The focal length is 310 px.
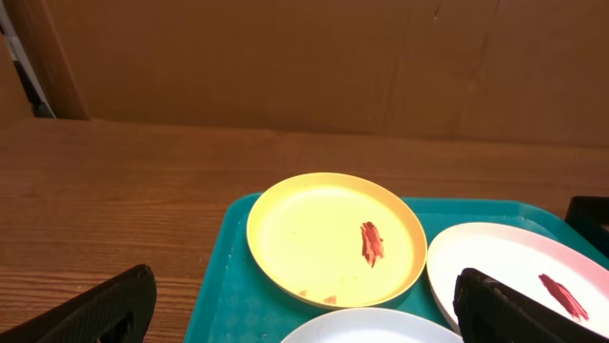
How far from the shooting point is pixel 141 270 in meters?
0.088

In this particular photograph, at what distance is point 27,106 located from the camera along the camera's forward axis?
0.626 meters

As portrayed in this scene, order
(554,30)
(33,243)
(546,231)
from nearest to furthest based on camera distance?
(33,243) → (546,231) → (554,30)

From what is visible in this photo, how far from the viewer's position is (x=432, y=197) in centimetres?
42.9

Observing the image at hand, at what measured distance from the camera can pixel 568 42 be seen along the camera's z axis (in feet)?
1.709

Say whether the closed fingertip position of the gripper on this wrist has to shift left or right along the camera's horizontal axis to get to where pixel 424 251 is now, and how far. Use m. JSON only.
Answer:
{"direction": "right", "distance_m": 0.118}

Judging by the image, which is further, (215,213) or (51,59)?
(51,59)

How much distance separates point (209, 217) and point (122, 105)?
406mm

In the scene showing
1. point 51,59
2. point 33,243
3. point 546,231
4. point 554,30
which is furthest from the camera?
point 51,59

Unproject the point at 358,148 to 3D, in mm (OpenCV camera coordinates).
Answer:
(92, -42, 551)

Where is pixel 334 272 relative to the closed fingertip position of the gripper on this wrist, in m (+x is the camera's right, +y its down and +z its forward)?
(0.028, 0.063, 0.201)

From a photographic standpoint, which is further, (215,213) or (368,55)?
(368,55)

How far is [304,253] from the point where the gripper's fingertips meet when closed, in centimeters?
22.2

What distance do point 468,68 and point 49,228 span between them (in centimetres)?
65.8

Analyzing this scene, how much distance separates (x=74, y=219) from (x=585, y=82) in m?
0.829

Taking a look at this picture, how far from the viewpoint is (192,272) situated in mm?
298

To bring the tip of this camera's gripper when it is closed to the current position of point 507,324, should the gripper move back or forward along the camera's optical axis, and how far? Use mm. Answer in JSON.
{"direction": "back", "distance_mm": 23}

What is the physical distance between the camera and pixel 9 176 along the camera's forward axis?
41.6cm

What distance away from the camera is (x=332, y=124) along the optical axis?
61.3 cm

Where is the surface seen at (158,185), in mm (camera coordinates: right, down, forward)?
(-201, 18, 418)

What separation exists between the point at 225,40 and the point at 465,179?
463mm

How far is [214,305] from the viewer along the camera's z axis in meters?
0.260

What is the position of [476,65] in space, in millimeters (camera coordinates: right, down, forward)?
(301, -189, 544)

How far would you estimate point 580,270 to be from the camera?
310 mm

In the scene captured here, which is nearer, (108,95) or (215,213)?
(215,213)

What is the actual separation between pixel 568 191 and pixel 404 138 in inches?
10.43

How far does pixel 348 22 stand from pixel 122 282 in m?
0.528
